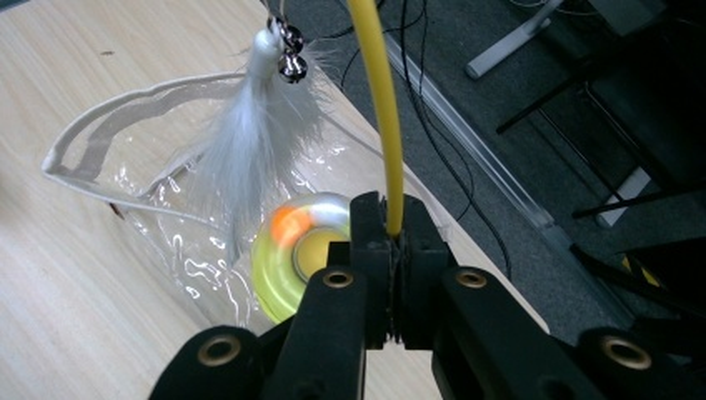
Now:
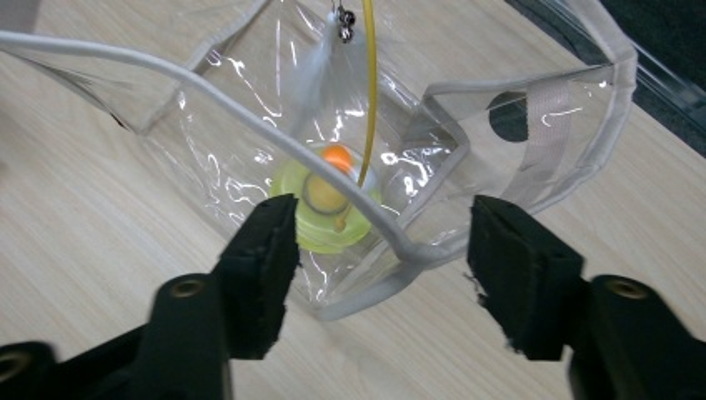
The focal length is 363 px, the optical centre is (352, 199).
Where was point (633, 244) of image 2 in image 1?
hidden
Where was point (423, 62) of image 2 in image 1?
[343, 193]
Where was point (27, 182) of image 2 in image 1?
[0, 240]
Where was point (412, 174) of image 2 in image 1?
hidden
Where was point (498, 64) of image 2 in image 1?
hidden
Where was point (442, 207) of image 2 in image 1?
hidden
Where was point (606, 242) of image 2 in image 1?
hidden
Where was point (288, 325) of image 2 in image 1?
hidden
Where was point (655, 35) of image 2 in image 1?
[522, 170]
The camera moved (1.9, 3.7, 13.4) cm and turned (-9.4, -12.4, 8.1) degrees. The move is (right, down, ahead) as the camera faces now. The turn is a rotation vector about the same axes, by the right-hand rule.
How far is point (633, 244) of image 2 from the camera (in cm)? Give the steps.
Same point in image 1: hidden, so can't triangulate
Depth by eye ≈ 32.3 cm
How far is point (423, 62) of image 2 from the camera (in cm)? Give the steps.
Same point in image 1: (343, 193)
Lens distortion: small
Without the rotation = (343, 193) rotated by (9.4, 12.4, -8.1) degrees = (418, 128)
Shift in y = 128 - 62 = 66 px
Pixels from centre = 128 - 199 = -71 px
Depth = (focal length · move down - pixels from centre · move ahead) / shift = (363 · 3.7 - (-71) · 13.4) / 66 = (1343.1 - (-951.4)) / 66 = 2294.5 / 66 = 34.8 cm
